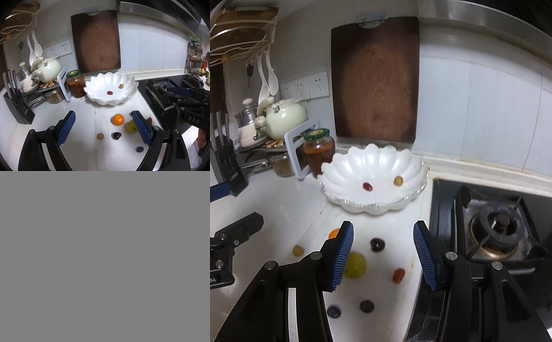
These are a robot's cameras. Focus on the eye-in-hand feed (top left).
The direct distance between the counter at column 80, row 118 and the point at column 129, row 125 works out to 8 inches.
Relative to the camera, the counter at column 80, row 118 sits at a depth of 13 inches.
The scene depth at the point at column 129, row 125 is 10 inches.
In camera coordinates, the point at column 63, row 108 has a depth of 16 inches.
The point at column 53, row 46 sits 16 inches from the camera.
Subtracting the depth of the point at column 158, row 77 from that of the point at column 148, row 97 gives -6 inches.
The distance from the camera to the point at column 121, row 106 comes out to 15 inches.
